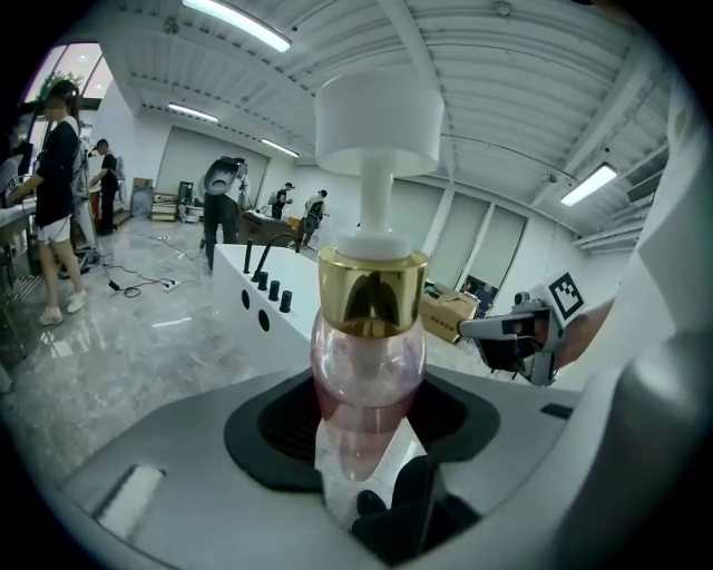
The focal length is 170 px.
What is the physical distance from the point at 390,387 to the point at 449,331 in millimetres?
2409

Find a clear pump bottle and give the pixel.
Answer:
(368, 372)

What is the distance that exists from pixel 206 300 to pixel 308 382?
1.811 metres

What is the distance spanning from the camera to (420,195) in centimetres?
349.3

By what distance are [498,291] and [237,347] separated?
4.090 metres

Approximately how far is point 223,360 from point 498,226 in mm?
4412

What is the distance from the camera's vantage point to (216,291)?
111.8 centimetres

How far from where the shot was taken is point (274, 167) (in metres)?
4.649

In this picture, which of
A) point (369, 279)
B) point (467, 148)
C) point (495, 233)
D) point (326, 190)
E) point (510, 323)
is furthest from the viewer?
point (326, 190)

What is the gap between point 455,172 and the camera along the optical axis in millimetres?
2719

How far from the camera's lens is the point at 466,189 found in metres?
2.885

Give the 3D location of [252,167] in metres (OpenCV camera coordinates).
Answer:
(-3.376, -3.712, 4.249)

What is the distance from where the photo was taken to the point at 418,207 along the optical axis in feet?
11.673

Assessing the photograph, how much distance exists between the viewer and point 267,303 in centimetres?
68.2

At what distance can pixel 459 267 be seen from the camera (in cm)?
325.5

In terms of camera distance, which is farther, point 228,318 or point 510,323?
point 228,318

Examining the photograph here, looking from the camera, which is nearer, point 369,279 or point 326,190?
point 369,279

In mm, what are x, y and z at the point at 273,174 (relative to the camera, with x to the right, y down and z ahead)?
(-2827, -3665, 4737)
